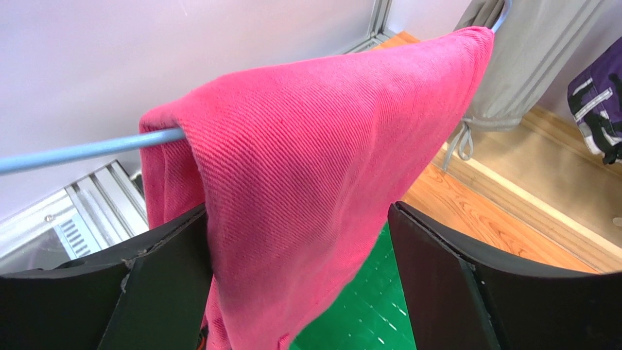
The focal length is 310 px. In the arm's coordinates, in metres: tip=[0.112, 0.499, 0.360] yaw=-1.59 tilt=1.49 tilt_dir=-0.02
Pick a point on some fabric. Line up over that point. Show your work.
Fabric: pixel (318, 132)
Going straight down, the gripper lands at: (305, 209)
Gap right in the picture: about 0.004 m
Gap up in the picture: about 0.009 m
Picture right, in the arm's axes = (cos(yaw), sin(yaw)) = (cos(-1.59), sin(-1.59)) = (-0.019, -1.000)
Picture up, in the arm's axes = (-sin(yaw), cos(yaw)) = (1.000, -0.019)
Move = gap right * picture right + gap up * picture up = 0.004 * (-0.019, -1.000) + 0.009 * (1.000, -0.019) = (0.009, -0.004) m
Target = tip + move = (0.112, 0.499) + (0.009, -0.004) = (0.121, 0.495) m
Length of the move = sqrt(0.009^2 + (-0.004)^2) = 0.010 m
Already lined up (within 0.02 m)? 0.010 < 0.02, so yes
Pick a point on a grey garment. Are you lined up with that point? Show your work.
Grey garment: pixel (545, 28)
Going straight down, the gripper lands at: (305, 209)
Gap right in the picture: about 0.301 m
Gap up in the picture: about 0.299 m
Picture right, in the arm's axes = (cos(yaw), sin(yaw)) = (cos(-1.59), sin(-1.59)) = (-0.019, -1.000)
Picture up, in the arm's axes = (-sin(yaw), cos(yaw)) = (1.000, -0.019)
Move = gap right * picture right + gap up * picture up = 0.301 * (-0.019, -1.000) + 0.299 * (1.000, -0.019) = (0.293, -0.307) m
Target = tip + move = (0.112, 0.499) + (0.293, -0.307) = (0.405, 0.192) m
Length of the move = sqrt(0.293^2 + (-0.307)^2) = 0.424 m
Lined up (within 0.02 m)? 0.424 >= 0.02, so no
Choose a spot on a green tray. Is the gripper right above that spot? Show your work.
Green tray: pixel (363, 323)
Going straight down, the gripper lands at: (305, 209)
Gap right in the picture: about 0.091 m
Gap up in the picture: about 0.006 m, ignoring height (the point only appears below the landing spot because of the viewpoint)
Picture right, in the arm's axes = (cos(yaw), sin(yaw)) = (cos(-1.59), sin(-1.59)) = (-0.019, -1.000)
Picture up, in the arm's axes = (-sin(yaw), cos(yaw)) = (1.000, -0.019)
Move = gap right * picture right + gap up * picture up = 0.091 * (-0.019, -1.000) + 0.006 * (1.000, -0.019) = (0.004, -0.091) m
Target = tip + move = (0.112, 0.499) + (0.004, -0.091) = (0.116, 0.408) m
Length of the move = sqrt(0.004^2 + (-0.091)^2) = 0.091 m
Lined up (within 0.02 m)? 0.091 >= 0.02, so no
